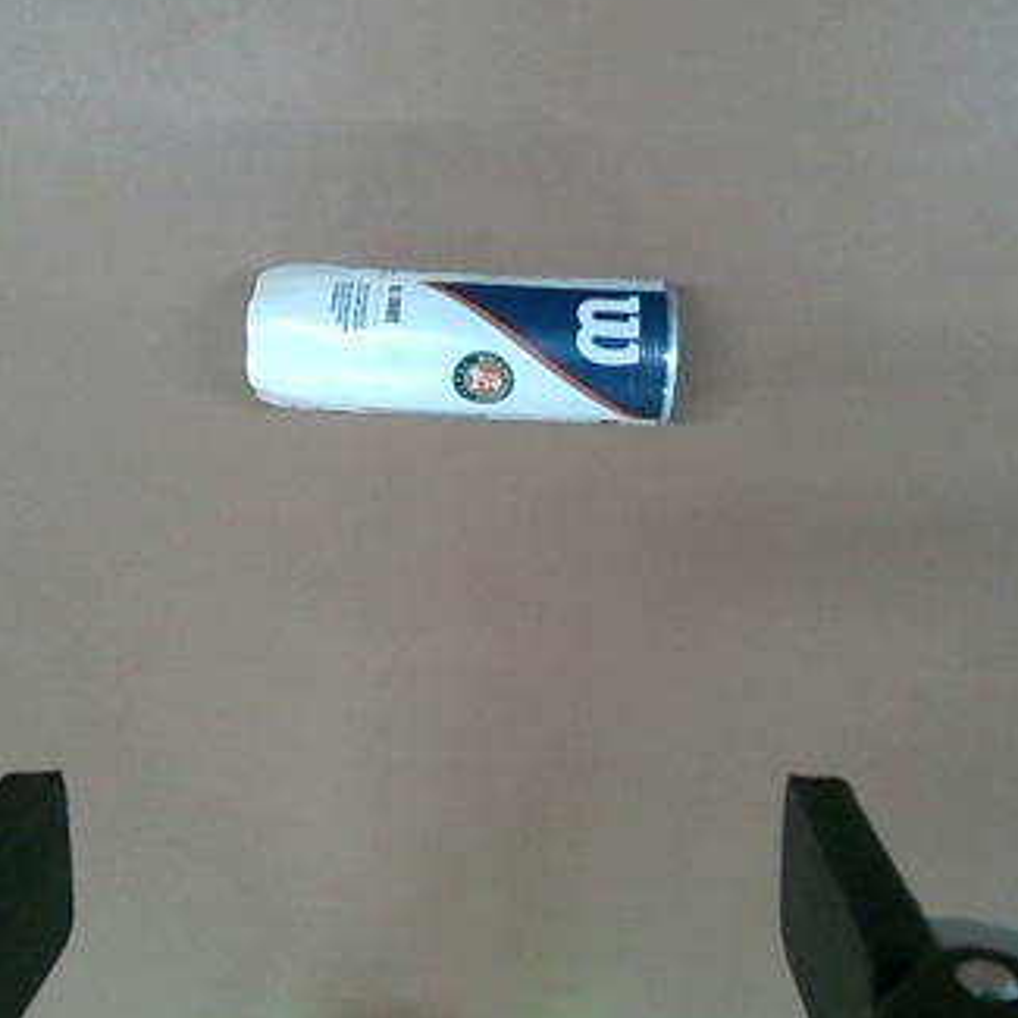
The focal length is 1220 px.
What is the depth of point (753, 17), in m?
0.63
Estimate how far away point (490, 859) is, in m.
0.71
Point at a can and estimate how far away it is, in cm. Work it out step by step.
Location: (342, 336)
Endpoints: (247, 333), (679, 356)
Size in the image = sqrt((679 - 247)^2 + (356 - 333)^2) = 433 px
True size: about 20.9 cm
Depth = focal length * true size / size in the image = 1220 * 20.9 / 433 = 58.9 cm
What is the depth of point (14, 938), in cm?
13.4
